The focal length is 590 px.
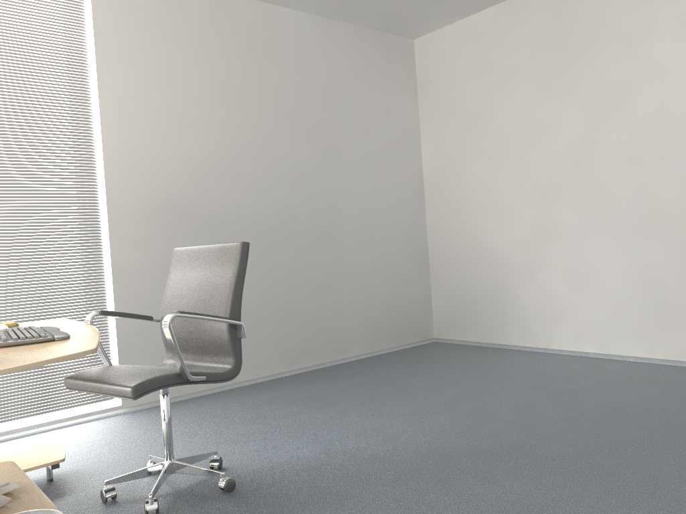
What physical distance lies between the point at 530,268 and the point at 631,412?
200cm

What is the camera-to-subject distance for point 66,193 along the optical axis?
3.81 m

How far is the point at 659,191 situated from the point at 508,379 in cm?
172

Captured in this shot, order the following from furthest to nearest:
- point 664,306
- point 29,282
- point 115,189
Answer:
point 664,306 → point 115,189 → point 29,282

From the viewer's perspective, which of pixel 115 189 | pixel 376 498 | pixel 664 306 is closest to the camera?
pixel 376 498

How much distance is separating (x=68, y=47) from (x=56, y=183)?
0.90 meters

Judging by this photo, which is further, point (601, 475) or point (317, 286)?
point (317, 286)

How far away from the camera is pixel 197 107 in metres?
4.35

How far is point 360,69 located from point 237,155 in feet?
5.21

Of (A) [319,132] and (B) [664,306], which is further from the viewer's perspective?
(A) [319,132]

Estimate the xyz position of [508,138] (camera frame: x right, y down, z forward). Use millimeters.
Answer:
(1424, -1020, 5123)

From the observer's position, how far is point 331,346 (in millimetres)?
5067

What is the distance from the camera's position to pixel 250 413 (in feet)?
12.1

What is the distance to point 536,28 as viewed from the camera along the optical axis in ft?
15.9

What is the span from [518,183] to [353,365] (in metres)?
2.09

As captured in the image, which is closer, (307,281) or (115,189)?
(115,189)

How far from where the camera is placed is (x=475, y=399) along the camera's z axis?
3655 millimetres

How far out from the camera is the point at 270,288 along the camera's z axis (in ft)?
15.4

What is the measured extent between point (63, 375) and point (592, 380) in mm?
3415

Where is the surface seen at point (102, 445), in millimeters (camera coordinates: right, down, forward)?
(-1313, 1031, 3248)

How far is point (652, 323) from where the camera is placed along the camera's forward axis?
4298mm

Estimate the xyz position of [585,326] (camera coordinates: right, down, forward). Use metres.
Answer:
(1.91, 0.55, 4.69)

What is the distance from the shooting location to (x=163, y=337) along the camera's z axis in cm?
283
